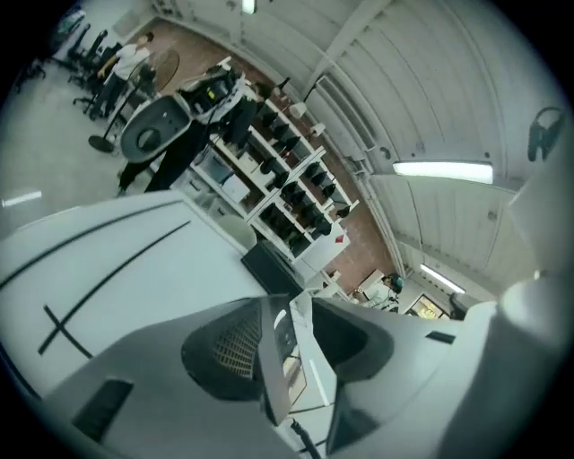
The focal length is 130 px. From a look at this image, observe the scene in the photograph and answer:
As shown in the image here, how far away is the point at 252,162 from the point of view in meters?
1.713

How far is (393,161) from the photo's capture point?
1845mm

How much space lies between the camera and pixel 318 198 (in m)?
2.616

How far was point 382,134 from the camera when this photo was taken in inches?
62.99

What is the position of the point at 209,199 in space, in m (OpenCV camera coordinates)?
(-1.094, -0.450, 1.742)

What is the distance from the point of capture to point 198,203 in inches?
67.99

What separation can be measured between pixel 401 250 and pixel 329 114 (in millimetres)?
4220

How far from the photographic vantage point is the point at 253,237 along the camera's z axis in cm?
83.8

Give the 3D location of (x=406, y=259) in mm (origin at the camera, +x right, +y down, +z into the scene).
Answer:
(3895, 925, 3508)

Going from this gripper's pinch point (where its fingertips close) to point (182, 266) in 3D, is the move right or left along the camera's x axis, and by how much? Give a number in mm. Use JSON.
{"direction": "left", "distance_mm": 217}

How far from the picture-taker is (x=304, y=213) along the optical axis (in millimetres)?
2011

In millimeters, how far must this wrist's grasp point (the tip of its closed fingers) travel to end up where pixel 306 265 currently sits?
2427

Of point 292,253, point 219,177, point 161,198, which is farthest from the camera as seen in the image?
point 292,253

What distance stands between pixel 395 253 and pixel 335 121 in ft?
12.240

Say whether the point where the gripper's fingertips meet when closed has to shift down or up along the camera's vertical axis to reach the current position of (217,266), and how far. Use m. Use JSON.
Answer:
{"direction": "down", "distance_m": 0.038}

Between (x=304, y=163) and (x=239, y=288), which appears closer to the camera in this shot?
(x=239, y=288)

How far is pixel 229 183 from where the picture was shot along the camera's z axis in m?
1.745

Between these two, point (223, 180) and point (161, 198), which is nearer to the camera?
point (161, 198)

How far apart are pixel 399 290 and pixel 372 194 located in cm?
191.3

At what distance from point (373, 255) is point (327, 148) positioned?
3179 millimetres

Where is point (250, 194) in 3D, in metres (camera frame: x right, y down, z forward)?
(-0.654, -0.657, 2.367)

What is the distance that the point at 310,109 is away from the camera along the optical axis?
1998mm

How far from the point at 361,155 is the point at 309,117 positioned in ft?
4.039

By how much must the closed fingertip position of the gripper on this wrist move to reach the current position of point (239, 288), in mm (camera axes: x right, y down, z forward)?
(-130, 96, 217)

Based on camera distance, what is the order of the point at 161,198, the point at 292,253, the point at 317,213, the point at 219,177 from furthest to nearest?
the point at 292,253 → the point at 317,213 → the point at 219,177 → the point at 161,198

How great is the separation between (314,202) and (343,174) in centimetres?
130.8

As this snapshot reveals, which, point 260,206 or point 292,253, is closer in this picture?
point 260,206
